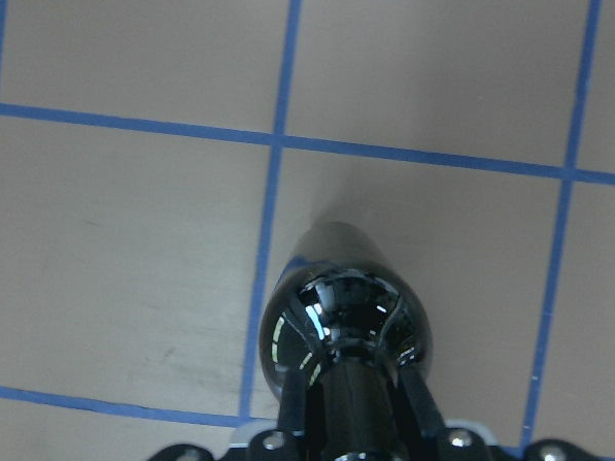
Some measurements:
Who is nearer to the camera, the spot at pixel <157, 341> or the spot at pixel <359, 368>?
the spot at pixel <359, 368>
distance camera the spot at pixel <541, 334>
about 39.9 centimetres
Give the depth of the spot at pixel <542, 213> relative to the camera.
about 39.1 centimetres
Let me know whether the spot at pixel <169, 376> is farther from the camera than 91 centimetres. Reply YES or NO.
NO
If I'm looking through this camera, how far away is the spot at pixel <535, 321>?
about 39.8 centimetres
